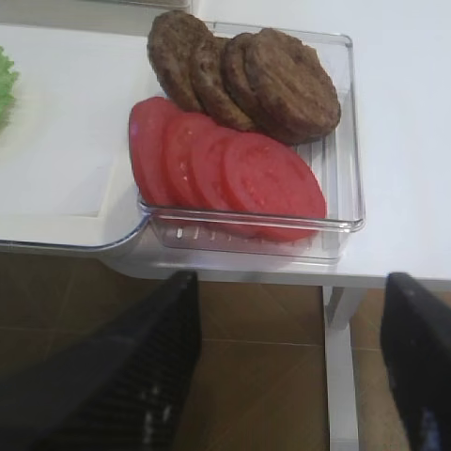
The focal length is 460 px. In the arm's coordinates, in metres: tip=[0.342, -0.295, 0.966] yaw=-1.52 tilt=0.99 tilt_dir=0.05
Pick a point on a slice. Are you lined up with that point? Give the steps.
Slice: at (151, 115)
Where the gripper would land if lowered straight down: (286, 420)
Offset right in the image ≈ -0.083 m
Offset up in the image ≈ 0.154 m
Image right, in the arm's axes = (cos(yaw), sin(yaw)) = (cos(-1.52), sin(-1.52)) = (0.051, -0.999)
Image up, in the arm's axes = (-sin(yaw), cos(yaw)) = (0.999, 0.051)
Move = offset right × image right + offset up × image up = -0.083 × (0.051, -0.999) + 0.154 × (0.999, 0.051) = (0.150, 0.091) m
Target = tip + move = (0.342, -0.295) + (0.150, 0.091) = (0.492, -0.204) m
Length of the move = √(0.150² + 0.091²) = 0.175 m
Lined up (within 0.02 m)? 0.175 ≥ 0.02, so no
